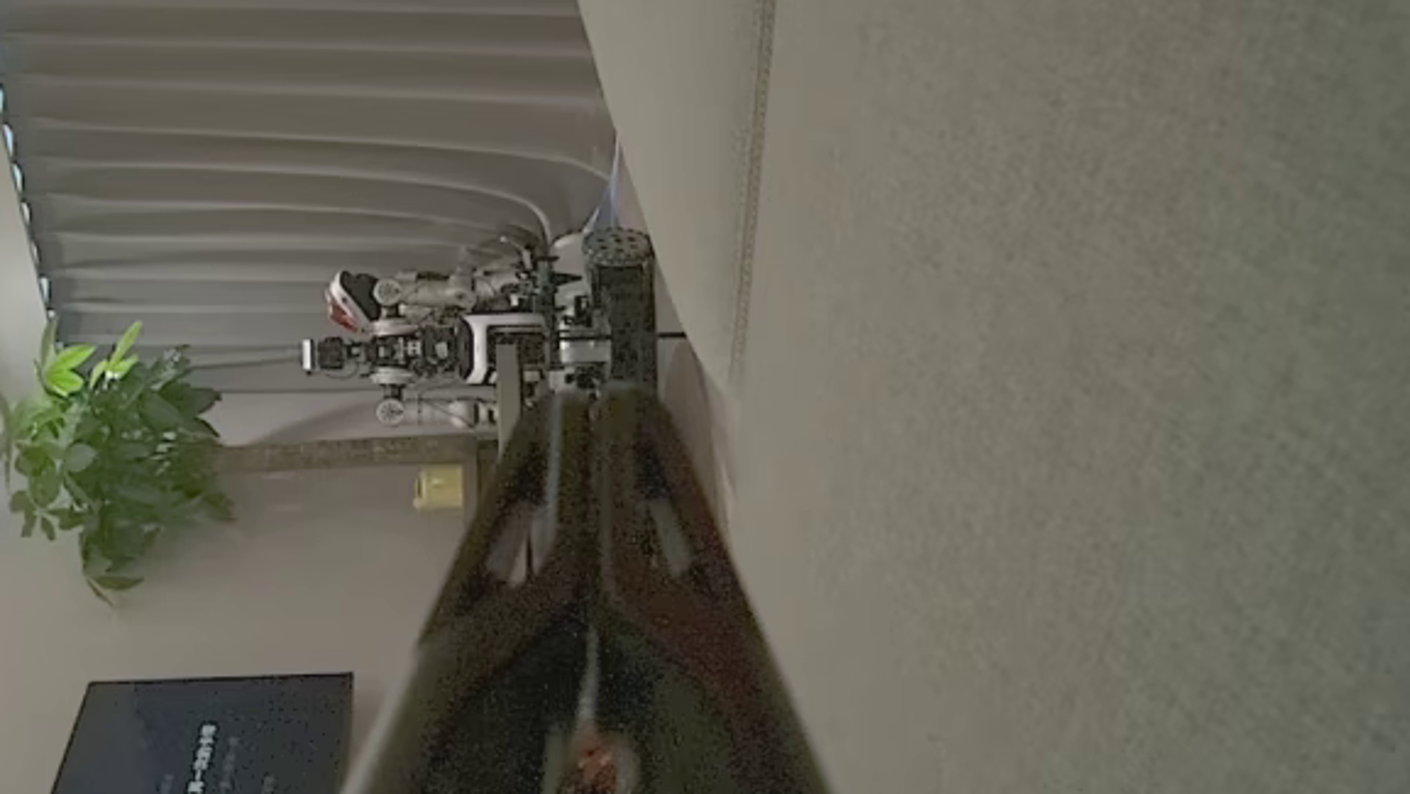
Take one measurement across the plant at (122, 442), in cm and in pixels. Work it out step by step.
Actual size ~ 68.4 cm
Endpoints: (17, 519), (199, 387)
Size in pixels = sqrt((199 - 17)**2 + (519 - 387)**2) = 225 px
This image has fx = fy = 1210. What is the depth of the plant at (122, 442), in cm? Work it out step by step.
Depth = focal length * actual size / size in pixels = 1210 * 68.4 / 225 = 367.8 cm
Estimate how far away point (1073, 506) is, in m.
0.229
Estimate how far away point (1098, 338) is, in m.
0.217
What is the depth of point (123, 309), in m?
4.361
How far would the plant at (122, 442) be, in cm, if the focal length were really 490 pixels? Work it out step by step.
Depth = focal length * actual size / size in pixels = 490 * 68.4 / 225 = 149.0 cm
